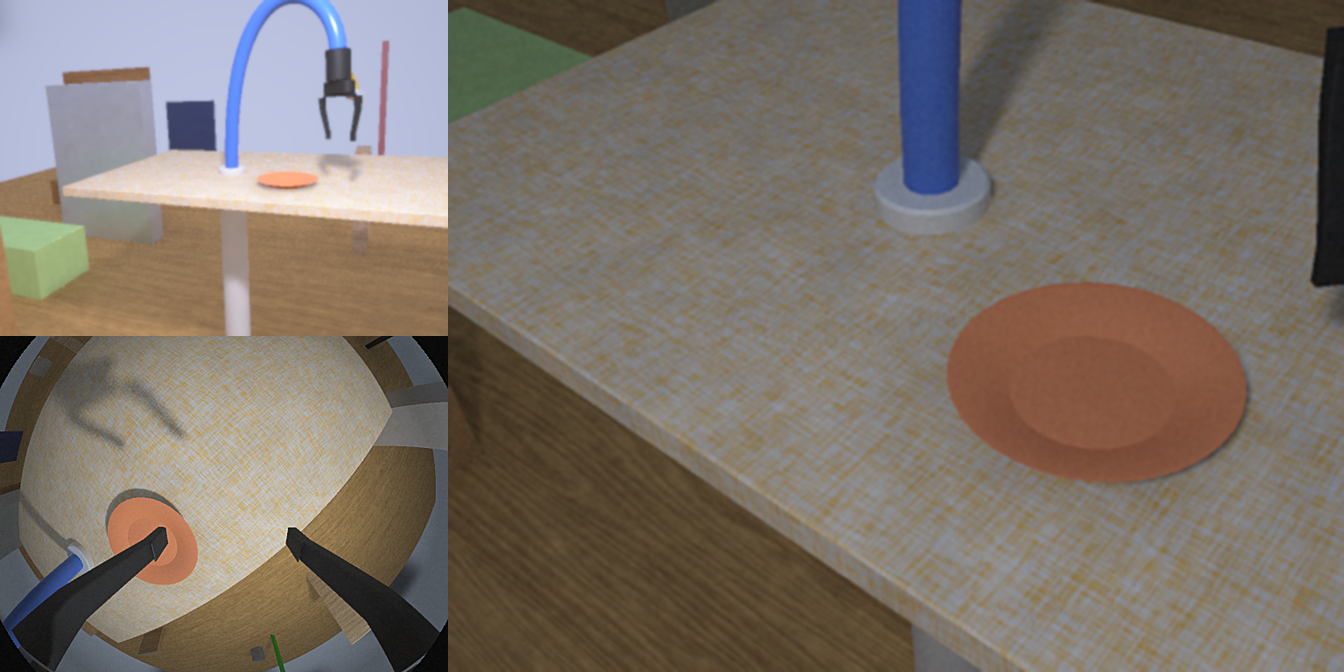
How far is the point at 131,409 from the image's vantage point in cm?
19.5

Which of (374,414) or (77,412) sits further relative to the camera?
(374,414)

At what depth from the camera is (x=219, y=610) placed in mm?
1469

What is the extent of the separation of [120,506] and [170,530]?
3.73 inches

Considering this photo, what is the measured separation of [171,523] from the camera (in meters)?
0.238

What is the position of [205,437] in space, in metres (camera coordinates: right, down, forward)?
(-0.028, -0.097, 0.216)

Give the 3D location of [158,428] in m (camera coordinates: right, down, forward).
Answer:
(-0.102, -0.117, 0.208)

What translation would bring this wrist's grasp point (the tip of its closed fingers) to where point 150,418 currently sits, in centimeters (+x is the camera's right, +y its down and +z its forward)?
(-11.8, -15.8, 9.3)

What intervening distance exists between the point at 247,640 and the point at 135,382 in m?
2.782

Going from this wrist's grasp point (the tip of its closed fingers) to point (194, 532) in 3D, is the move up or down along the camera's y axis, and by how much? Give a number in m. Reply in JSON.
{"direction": "down", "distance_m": 0.024}

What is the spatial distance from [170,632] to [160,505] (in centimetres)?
238.6

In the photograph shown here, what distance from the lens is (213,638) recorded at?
1.664 m

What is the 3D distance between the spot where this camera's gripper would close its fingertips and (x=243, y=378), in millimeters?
239

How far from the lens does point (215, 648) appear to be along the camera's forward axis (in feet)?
5.810

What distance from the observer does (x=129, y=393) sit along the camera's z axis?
0.186 m

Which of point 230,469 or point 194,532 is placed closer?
point 230,469

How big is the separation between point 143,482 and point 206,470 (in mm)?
105

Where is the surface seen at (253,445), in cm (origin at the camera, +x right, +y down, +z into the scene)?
(4.4, -8.9, 22.1)

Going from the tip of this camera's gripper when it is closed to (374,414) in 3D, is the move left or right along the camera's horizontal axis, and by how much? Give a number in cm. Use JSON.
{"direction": "right", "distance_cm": 35.0}

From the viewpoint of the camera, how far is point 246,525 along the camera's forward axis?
0.254 metres

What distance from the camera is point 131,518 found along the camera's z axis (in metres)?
0.236

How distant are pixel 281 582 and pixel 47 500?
176.8 cm

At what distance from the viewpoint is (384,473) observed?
3.724 ft

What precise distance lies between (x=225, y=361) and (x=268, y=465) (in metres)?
0.192
